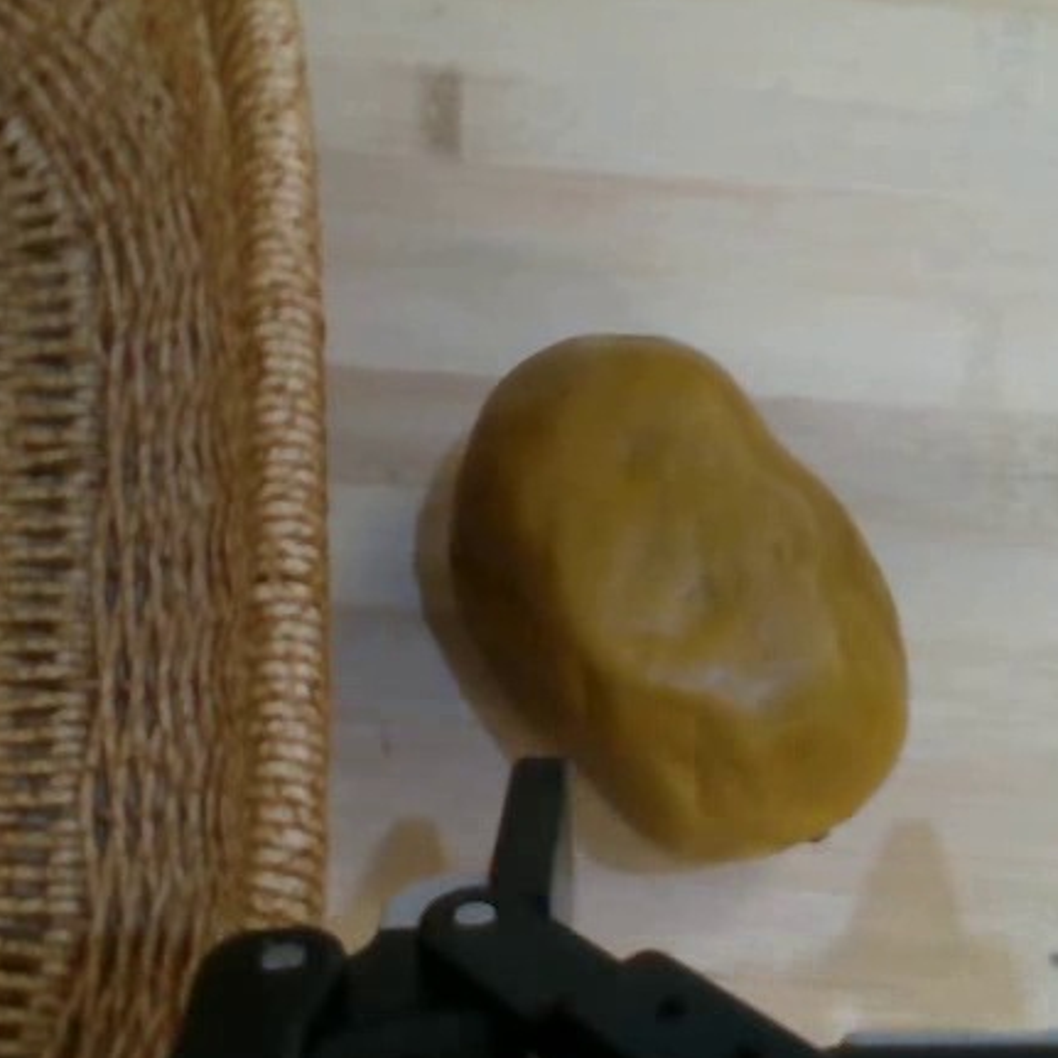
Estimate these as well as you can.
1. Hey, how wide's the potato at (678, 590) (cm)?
9.0 centimetres
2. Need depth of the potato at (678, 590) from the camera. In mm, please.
224 millimetres
